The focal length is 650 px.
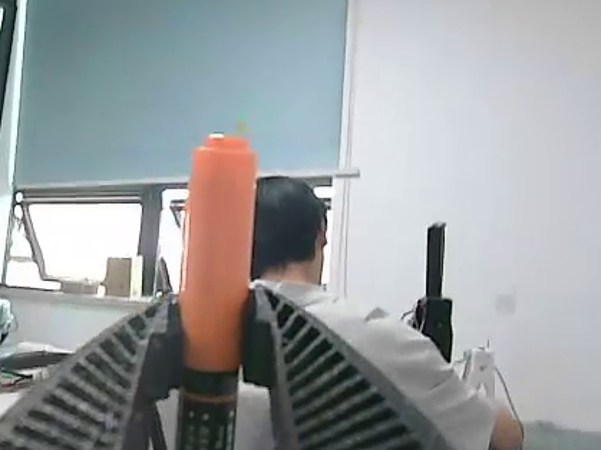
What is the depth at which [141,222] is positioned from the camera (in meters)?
2.425

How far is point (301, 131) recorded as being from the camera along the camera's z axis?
7.028ft

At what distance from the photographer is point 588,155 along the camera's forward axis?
1737mm

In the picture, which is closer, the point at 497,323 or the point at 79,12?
the point at 497,323

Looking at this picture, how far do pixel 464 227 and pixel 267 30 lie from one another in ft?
3.220

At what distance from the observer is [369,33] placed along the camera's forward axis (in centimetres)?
207.1

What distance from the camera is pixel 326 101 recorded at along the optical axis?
6.946 ft

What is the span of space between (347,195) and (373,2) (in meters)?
0.630

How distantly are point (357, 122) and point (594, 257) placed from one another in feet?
2.519

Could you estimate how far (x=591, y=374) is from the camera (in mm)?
1673

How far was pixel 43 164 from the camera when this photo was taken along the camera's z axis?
106.63 inches

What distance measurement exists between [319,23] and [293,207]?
1337 mm

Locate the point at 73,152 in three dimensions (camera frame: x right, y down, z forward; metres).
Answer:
(-0.943, -0.301, 2.632)

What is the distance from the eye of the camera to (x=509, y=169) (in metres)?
1.823

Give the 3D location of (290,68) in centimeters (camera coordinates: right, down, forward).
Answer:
(-3.4, -53.6, 219.6)

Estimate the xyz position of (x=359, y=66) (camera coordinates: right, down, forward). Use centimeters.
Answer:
(18.7, -50.6, 207.2)

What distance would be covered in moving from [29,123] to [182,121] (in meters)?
0.866

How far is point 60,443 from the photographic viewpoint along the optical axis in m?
0.089

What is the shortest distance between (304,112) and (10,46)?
1.643 metres
